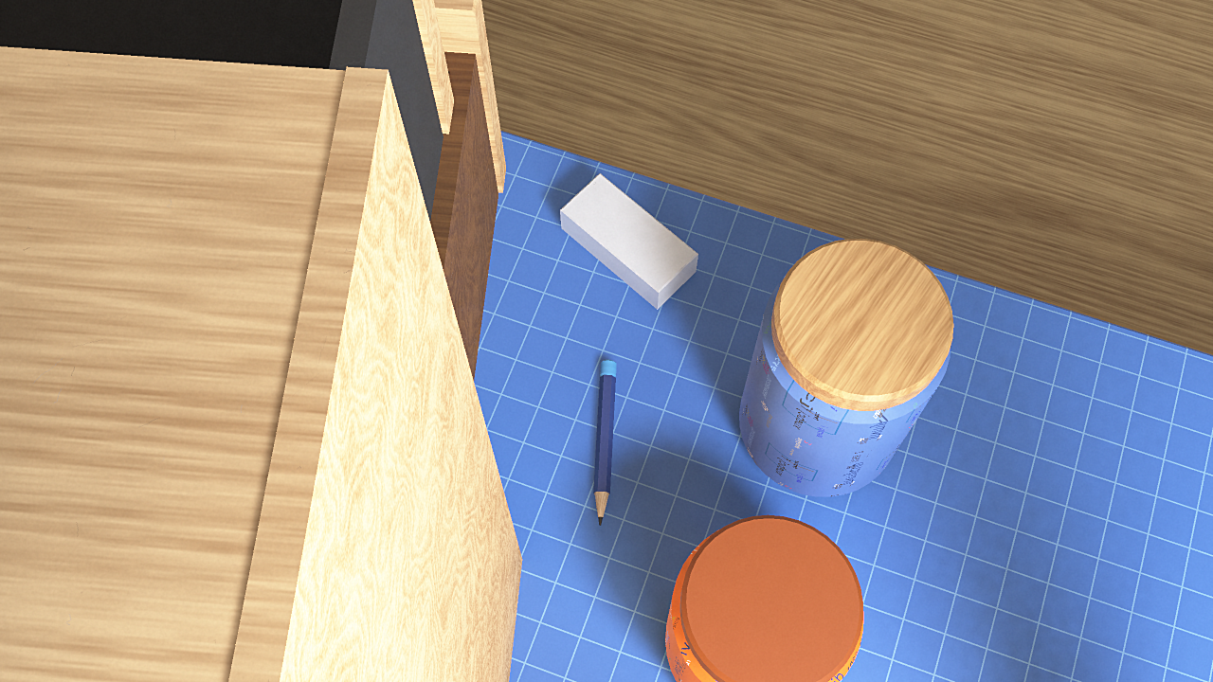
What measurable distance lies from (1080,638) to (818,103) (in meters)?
1.079

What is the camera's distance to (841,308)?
540 millimetres

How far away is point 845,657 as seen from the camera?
1.725 feet

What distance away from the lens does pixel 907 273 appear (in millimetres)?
546

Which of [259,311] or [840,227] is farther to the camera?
[840,227]

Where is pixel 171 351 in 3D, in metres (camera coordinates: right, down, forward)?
(-0.078, 0.002, 0.234)

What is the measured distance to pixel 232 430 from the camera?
0.748ft

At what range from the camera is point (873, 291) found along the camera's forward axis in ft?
1.781

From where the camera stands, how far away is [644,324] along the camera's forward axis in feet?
2.248

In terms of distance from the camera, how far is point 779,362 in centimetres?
54.9

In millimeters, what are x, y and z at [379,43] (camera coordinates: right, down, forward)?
(-54, -71, 310)

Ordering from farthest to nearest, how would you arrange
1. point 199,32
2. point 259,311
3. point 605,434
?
1. point 605,434
2. point 199,32
3. point 259,311

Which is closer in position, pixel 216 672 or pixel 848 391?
pixel 216 672

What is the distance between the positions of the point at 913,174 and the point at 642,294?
96.5 cm

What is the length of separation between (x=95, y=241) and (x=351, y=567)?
7.9cm

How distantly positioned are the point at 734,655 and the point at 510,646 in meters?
0.127

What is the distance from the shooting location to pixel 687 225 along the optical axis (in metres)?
0.708
